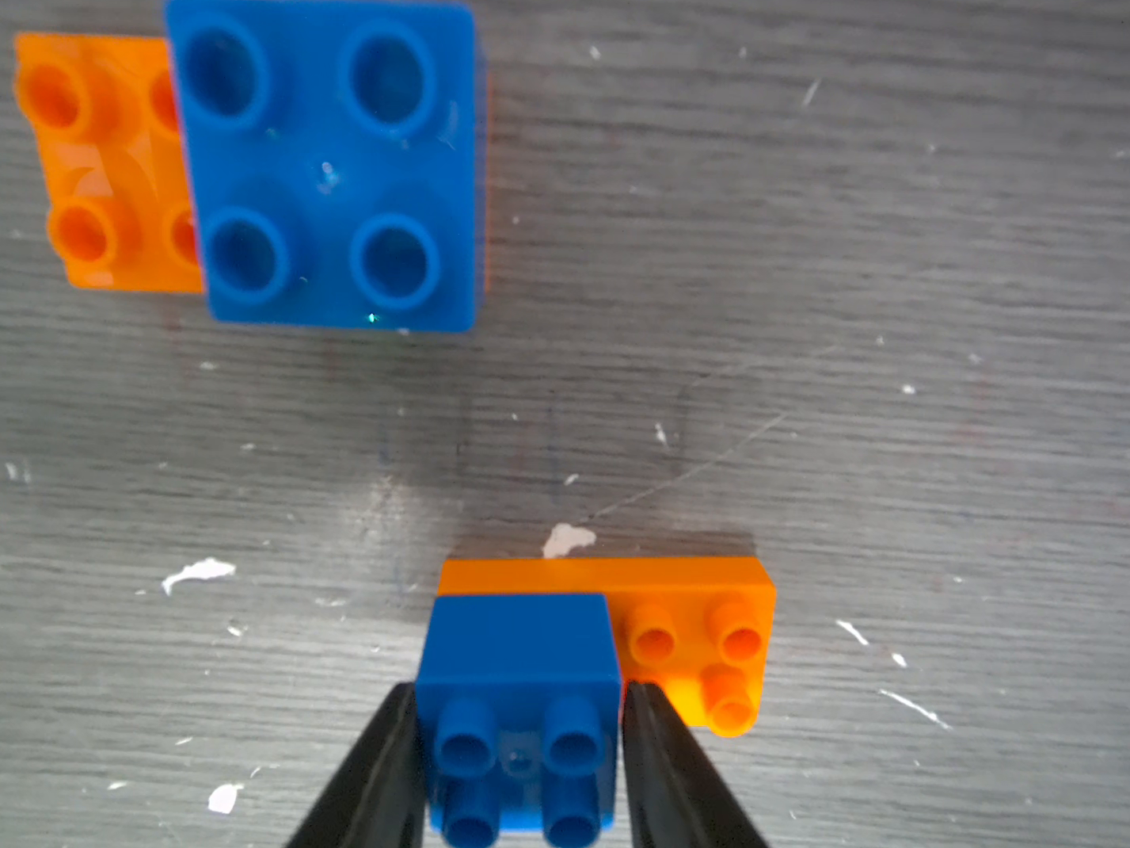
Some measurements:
Judging by the image, how wide do you think the free blue brick @ (519,679) is? [mm] Leave out the unit.
31
So how far away from us is the longer orange brick @ (91,85) in this picture? [mm] Leave out the unit.
68
